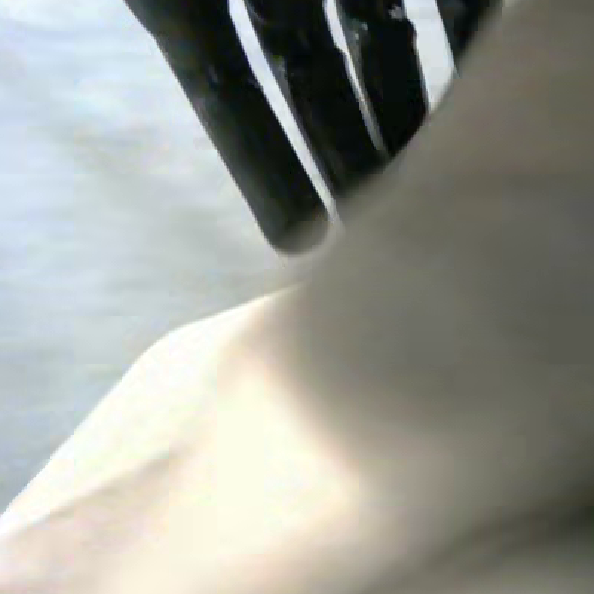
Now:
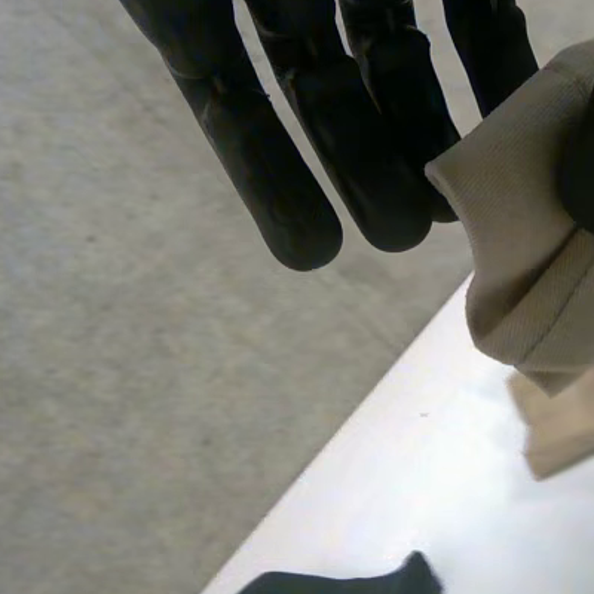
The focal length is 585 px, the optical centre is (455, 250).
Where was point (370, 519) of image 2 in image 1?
out of view
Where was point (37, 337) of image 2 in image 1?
out of view
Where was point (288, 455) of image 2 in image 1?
out of view
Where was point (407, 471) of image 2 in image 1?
out of view
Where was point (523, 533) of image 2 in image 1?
out of view
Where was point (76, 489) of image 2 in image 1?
out of view
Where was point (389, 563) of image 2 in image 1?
out of view
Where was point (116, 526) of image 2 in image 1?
out of view
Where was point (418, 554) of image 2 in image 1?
out of view
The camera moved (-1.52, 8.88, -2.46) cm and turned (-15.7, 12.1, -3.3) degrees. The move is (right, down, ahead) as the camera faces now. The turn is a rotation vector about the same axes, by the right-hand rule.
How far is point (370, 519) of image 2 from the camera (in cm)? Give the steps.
Match in image 1: out of view, so can't triangulate
Depth ≈ 45.7 cm
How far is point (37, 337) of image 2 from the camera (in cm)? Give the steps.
Match in image 1: out of view, so can't triangulate
Depth ≈ 52.9 cm
